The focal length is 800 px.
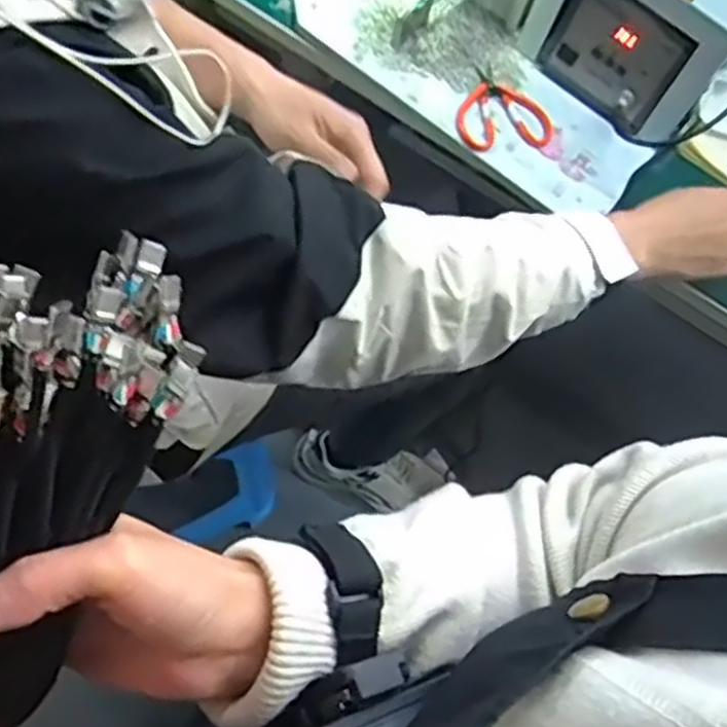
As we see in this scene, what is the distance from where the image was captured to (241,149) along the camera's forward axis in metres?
0.483

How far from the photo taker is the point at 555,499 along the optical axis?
377 millimetres

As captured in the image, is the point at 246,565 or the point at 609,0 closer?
the point at 246,565

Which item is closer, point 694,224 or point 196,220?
point 196,220

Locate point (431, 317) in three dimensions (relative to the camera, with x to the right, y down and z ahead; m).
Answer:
(0.049, -0.033, 0.580)

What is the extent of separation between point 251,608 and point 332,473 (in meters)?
1.124

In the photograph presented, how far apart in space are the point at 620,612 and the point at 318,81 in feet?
2.448

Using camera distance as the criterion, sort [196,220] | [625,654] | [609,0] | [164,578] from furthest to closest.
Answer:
[609,0] → [196,220] → [164,578] → [625,654]

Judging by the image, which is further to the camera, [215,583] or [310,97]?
[310,97]

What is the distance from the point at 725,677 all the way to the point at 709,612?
0.024 meters

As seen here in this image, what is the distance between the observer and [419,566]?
0.365 meters

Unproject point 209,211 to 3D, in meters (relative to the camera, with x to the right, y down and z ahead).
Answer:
(-0.088, -0.087, 0.471)

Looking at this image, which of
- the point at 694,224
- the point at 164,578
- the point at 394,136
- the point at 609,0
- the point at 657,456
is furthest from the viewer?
the point at 394,136

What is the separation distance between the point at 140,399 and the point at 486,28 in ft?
2.503

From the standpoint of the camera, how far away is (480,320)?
60.8 centimetres

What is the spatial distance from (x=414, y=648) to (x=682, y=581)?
0.392 feet

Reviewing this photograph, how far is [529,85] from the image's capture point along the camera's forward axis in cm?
86.1

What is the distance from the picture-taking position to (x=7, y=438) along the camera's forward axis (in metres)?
0.260

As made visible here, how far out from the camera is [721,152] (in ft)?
2.902

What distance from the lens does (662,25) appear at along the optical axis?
2.530 feet

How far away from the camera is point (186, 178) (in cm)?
45.9

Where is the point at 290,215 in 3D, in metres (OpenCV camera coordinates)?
(-0.045, -0.091, 0.507)

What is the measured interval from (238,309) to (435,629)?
247 mm
